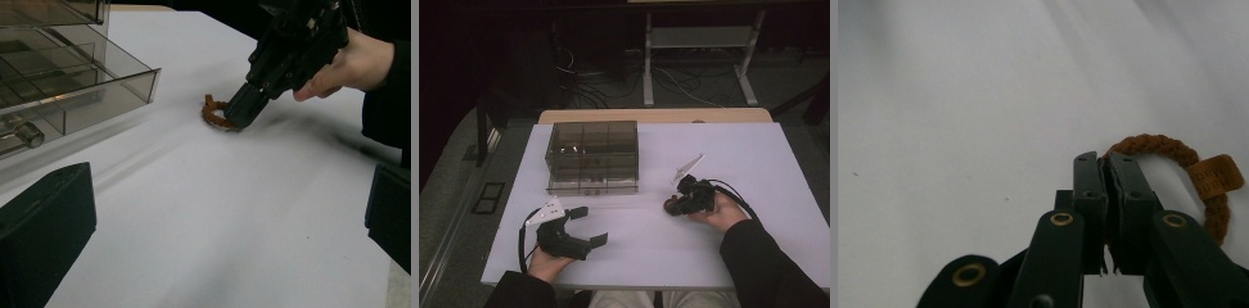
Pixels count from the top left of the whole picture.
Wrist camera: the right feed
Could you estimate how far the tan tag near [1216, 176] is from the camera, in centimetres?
8.9 centimetres.
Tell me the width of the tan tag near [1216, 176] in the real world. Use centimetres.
1.5 centimetres.
